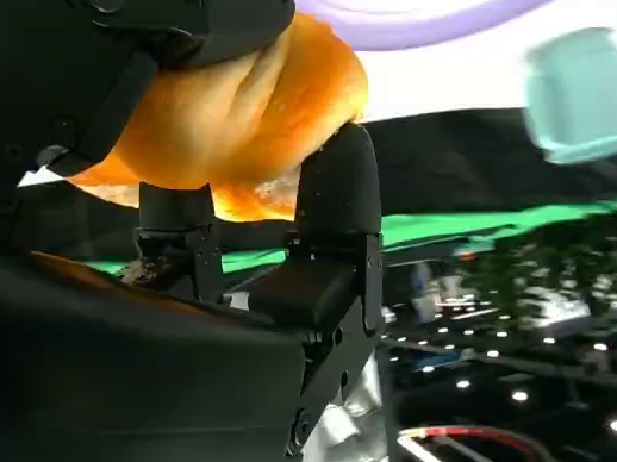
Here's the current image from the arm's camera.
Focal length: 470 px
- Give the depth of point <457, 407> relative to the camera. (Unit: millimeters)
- approx. 4359 millimeters
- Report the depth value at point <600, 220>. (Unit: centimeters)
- approx. 381.7 centimeters
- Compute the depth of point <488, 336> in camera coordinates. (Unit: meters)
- approx. 4.350 meters
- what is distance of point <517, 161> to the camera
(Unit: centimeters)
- approx. 84.7 centimeters
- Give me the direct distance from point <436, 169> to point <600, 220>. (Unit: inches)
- approx. 146.0 inches
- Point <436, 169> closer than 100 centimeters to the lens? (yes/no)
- yes
